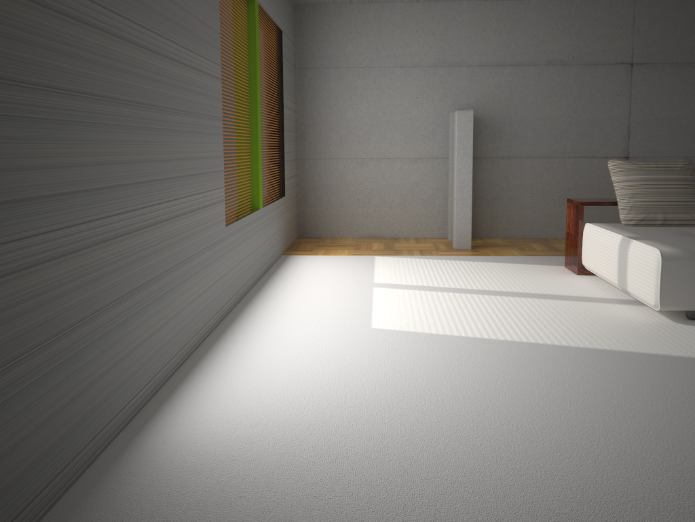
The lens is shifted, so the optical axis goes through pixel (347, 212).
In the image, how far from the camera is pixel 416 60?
8.02m

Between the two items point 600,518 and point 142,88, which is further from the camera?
point 142,88

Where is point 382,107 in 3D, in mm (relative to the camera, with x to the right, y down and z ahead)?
(473, -1421, 8113)

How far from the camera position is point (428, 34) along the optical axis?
7.98 meters

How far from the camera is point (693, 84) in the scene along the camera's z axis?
309 inches

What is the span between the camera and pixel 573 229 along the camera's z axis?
5922 millimetres

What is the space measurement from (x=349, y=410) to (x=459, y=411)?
522mm

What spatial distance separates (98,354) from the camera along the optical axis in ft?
8.01

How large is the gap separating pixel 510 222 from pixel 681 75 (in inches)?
115

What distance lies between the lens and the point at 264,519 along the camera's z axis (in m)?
2.03

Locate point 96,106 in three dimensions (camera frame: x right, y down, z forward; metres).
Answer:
(-1.02, -0.43, 2.43)

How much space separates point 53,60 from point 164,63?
3.65 ft

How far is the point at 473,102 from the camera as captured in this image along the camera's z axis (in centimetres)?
804

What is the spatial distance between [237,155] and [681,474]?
4366mm

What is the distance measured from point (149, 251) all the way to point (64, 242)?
0.81 meters

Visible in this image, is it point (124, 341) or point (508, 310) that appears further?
point (508, 310)

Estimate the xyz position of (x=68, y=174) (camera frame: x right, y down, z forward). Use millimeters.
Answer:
(-1027, -142, 2212)

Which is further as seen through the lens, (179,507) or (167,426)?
(167,426)

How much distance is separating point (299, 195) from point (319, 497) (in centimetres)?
631

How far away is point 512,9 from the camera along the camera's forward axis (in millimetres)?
7880

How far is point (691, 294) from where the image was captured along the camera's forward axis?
4199 mm

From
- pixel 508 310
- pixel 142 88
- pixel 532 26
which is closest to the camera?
pixel 142 88

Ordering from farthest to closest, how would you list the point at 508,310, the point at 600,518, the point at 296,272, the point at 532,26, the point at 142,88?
1. the point at 532,26
2. the point at 296,272
3. the point at 508,310
4. the point at 142,88
5. the point at 600,518
